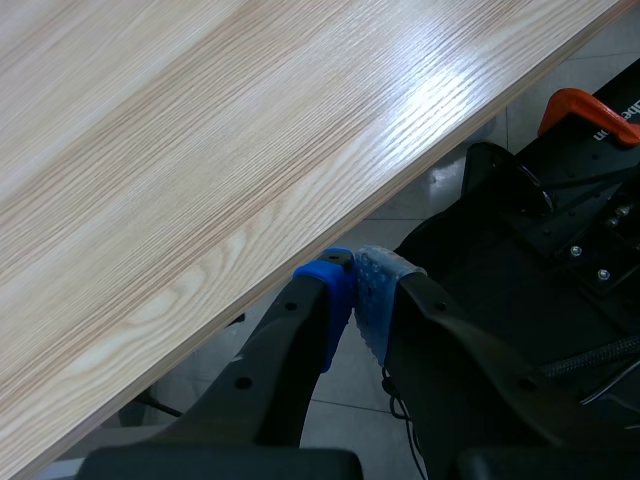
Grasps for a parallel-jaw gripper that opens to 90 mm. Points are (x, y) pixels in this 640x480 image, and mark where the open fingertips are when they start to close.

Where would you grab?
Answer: [[489, 191], [529, 165]]

